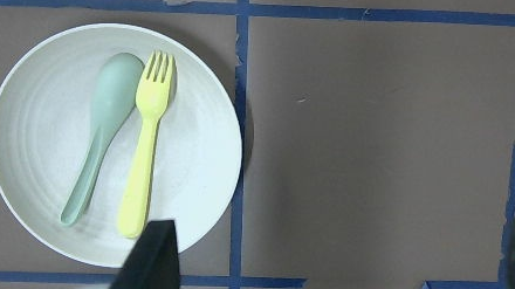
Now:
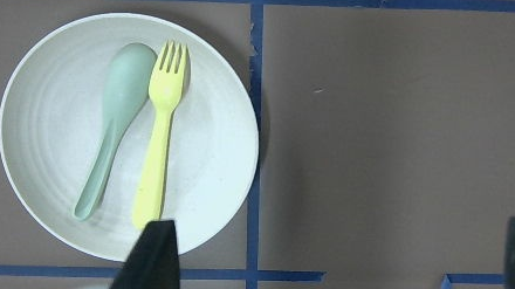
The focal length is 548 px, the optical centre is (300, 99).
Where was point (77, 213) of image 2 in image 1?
[64, 219]
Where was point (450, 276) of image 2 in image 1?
[429, 283]
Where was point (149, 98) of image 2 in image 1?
[136, 107]
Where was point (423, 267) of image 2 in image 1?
[404, 274]
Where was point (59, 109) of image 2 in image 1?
[47, 117]
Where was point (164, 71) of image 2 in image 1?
[151, 81]
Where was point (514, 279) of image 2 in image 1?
on the gripper
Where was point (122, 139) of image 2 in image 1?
[109, 147]
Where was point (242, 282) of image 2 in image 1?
out of view
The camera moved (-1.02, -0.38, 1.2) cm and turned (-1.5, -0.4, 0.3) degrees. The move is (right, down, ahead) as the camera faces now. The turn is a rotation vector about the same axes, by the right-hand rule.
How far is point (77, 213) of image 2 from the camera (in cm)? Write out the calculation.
Match in image 1: (64, 219)
Lens distortion: small
Without the rotation = (64, 219) rotated by (1.5, 0.4, -0.3) degrees = (70, 205)
Parallax in y = 205 - 213 = -8 px, too small to triangulate
Estimated depth ≈ 44.3 cm
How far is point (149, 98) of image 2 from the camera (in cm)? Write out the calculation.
Match in image 1: (136, 107)
Lens distortion: small
Without the rotation = (136, 107) rotated by (1.5, 0.4, -0.3) degrees = (140, 93)
Parallax in x = 140 - 149 = -9 px, too small to triangulate
Estimated depth ≈ 44.6 cm
